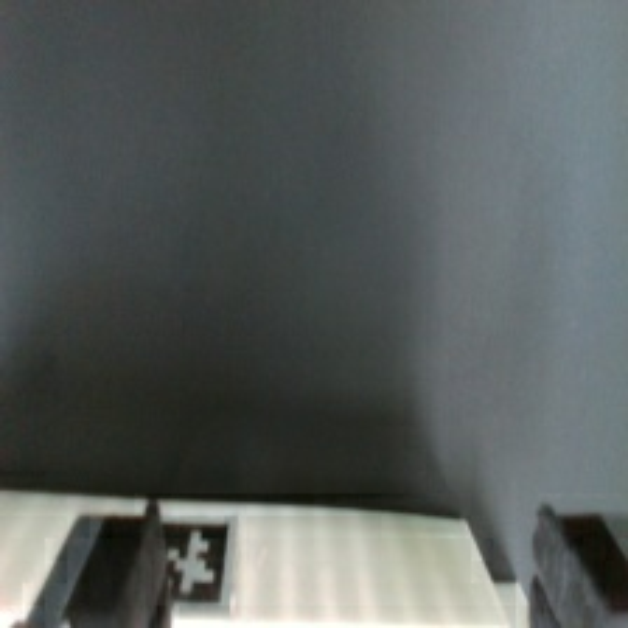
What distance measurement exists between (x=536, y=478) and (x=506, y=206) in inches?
2.06

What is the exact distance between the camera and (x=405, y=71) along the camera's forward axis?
0.395 feet

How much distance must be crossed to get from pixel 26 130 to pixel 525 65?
13.3 cm

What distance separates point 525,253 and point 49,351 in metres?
0.137

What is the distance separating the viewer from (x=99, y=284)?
0.122 metres

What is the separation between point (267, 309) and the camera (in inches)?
4.99

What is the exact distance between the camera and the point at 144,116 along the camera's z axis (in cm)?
11.6

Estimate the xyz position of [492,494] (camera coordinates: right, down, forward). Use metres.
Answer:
(0.056, 0.034, 0.143)

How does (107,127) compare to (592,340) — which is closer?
(107,127)

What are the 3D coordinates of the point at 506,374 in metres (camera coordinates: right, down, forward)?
(0.058, 0.011, 0.137)

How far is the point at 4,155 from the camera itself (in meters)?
0.114

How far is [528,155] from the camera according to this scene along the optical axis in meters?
0.127

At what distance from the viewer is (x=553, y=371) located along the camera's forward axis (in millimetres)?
138

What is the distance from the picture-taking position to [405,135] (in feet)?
0.403

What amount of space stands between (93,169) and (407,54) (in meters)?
0.085

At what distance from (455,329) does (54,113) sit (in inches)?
4.52

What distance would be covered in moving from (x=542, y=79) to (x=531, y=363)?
47 millimetres

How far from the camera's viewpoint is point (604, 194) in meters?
0.131

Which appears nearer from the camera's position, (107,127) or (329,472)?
(107,127)

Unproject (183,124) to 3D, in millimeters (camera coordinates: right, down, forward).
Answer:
(-36, -27, 117)

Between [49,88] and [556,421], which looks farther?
[556,421]
